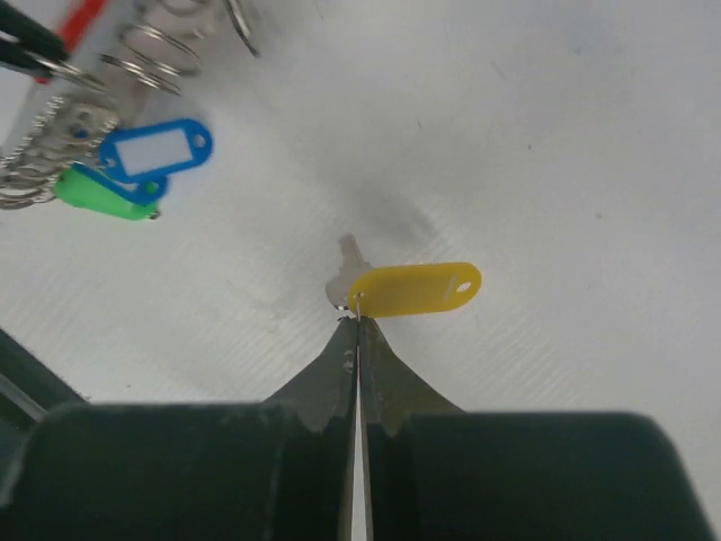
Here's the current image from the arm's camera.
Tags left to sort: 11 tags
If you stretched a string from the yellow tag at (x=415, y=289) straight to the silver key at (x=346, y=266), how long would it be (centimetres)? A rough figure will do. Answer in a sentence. The 3D distance between the yellow tag at (x=415, y=289) and the silver key at (x=346, y=266) comes to 8 centimeters.
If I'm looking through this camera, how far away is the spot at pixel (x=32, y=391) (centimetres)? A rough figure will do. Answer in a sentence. The camera is separated from the spot at pixel (x=32, y=391) by 23 centimeters.
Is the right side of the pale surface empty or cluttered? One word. Empty
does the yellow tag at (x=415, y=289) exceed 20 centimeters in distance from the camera no
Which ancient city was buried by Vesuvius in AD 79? Pompeii was buried by the eruption of Vesuvius in AD 79.
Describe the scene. Dark gripper fingers reach in from the bottom toward a yellow key tag with a metal key over a pale surface. At the upper left are blue and green tags, along with metal rings and hooks.
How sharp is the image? The image is rather soft, with blur especially toward the top left.
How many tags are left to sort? There are 11 tags left to sort.
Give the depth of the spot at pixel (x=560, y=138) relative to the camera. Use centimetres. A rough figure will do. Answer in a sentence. From the lens, the spot at pixel (x=560, y=138) is about 21 centimeters away.
